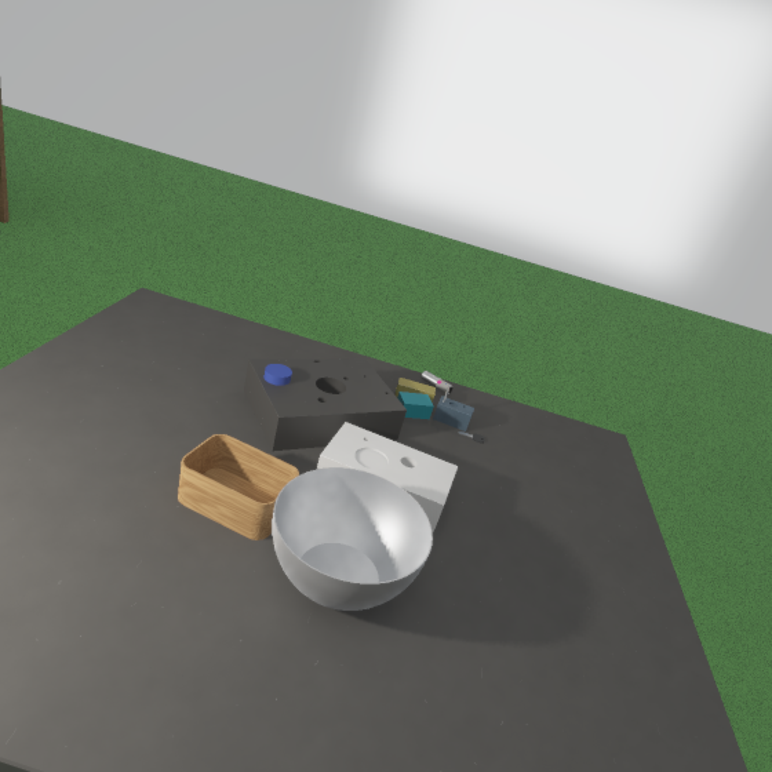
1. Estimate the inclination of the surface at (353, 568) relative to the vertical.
90°
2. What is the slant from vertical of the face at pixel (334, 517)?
35°
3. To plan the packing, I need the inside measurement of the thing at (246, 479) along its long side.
13cm
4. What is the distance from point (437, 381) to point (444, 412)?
12cm
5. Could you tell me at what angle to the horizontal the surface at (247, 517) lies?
90°
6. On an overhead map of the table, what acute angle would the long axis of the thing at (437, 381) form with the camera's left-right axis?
38°
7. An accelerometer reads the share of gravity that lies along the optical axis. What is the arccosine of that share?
61°
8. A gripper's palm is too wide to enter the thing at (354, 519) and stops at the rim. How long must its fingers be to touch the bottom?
9cm
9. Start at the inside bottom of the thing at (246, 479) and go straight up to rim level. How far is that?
6cm
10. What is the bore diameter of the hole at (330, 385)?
5cm
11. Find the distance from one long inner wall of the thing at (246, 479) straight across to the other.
8cm
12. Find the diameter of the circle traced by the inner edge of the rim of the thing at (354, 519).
18cm
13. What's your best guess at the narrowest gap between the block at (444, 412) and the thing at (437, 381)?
7cm
